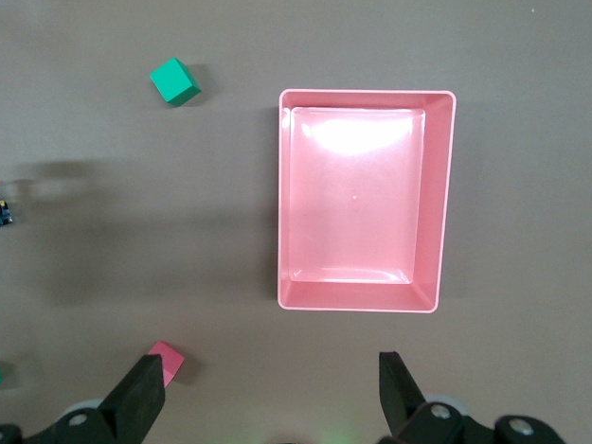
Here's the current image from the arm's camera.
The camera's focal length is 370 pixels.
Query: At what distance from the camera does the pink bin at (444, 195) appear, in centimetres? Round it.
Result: About 52 cm from the camera.
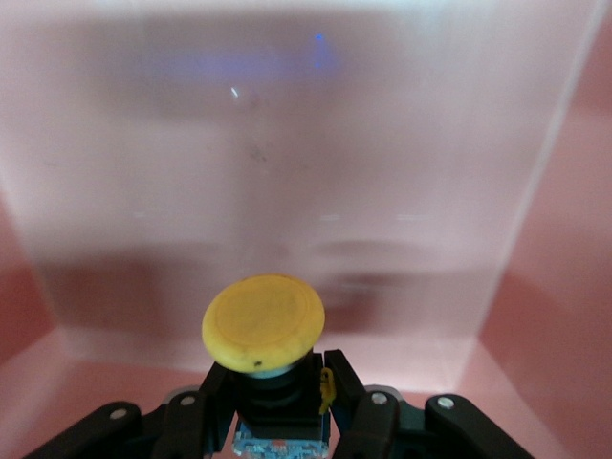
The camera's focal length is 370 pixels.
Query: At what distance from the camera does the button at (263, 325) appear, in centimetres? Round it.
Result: About 13 cm from the camera.
